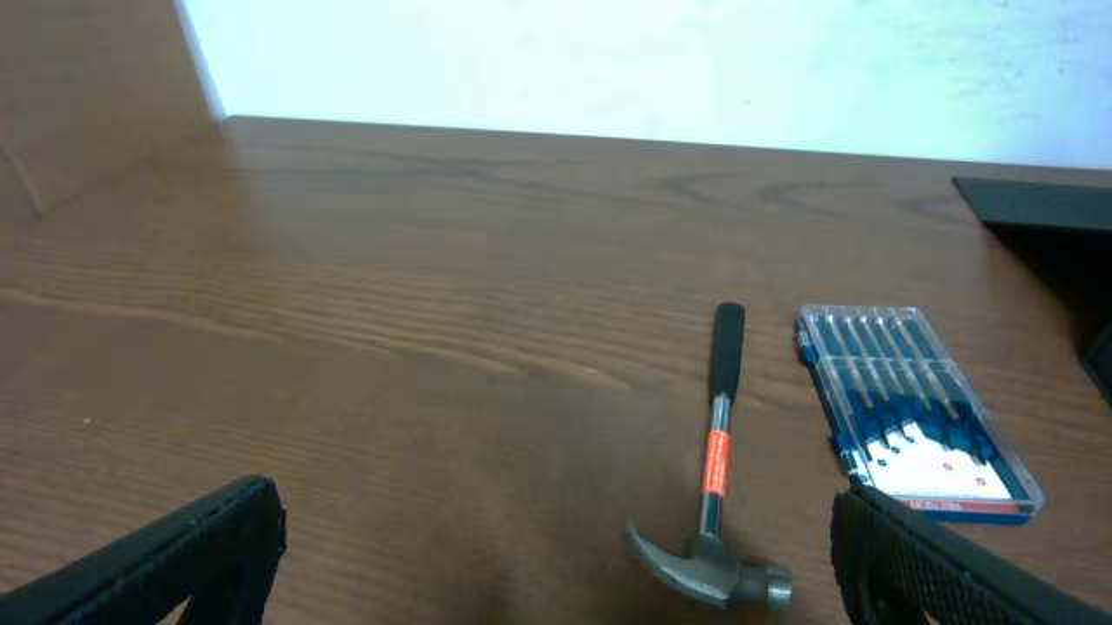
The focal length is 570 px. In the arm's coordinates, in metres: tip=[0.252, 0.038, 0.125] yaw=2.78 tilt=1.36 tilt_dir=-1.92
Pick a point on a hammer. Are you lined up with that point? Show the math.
Hammer: pixel (708, 575)
Where the gripper would land, going straight down: below the picture
Error right in the picture ≈ 0.054 m
Error up in the picture ≈ 0.052 m
Picture right, in the arm's axes = (cos(yaw), sin(yaw)) = (cos(2.78), sin(2.78)) = (-0.935, 0.354)
Picture up, in the arm's axes = (-sin(yaw), cos(yaw)) = (-0.354, -0.935)
Move = error right × picture right + error up × picture up = 0.054 × (-0.935, 0.354) + 0.052 × (-0.354, -0.935) = (-0.069, -0.030) m
Target = tip + move = (0.252, 0.038) + (-0.069, -0.030) = (0.183, 0.008) m
Distance to move = √((-0.069)² + (-0.030)²) = 0.075 m
Lined up (within 0.02 m)? 0.075 ≥ 0.02, so no
